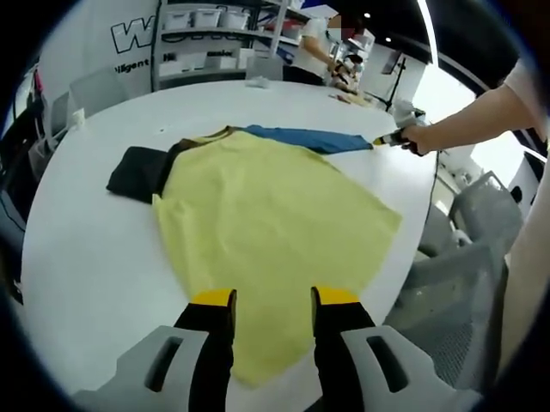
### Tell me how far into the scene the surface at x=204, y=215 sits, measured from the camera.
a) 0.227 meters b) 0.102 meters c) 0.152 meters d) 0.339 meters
a) 0.227 meters

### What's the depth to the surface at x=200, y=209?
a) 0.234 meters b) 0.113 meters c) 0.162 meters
a) 0.234 meters

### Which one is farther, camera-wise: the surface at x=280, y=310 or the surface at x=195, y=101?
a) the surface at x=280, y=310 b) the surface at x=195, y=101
b) the surface at x=195, y=101

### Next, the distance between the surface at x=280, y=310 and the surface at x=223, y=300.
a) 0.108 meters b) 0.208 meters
a) 0.108 meters

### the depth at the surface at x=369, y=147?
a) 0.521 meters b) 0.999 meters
a) 0.521 meters

